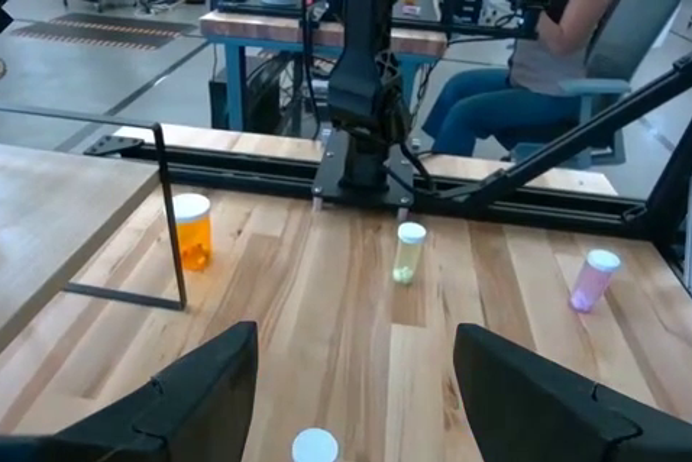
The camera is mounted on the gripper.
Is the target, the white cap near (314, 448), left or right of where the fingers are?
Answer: Confirmed: left.
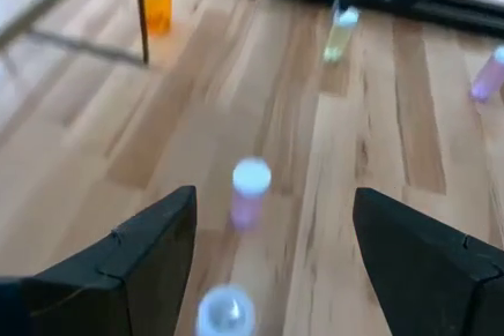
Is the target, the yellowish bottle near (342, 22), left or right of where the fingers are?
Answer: Confirmed: right.
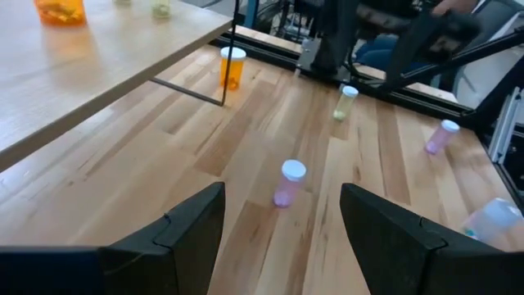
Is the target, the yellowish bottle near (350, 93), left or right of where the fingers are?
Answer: Confirmed: right.
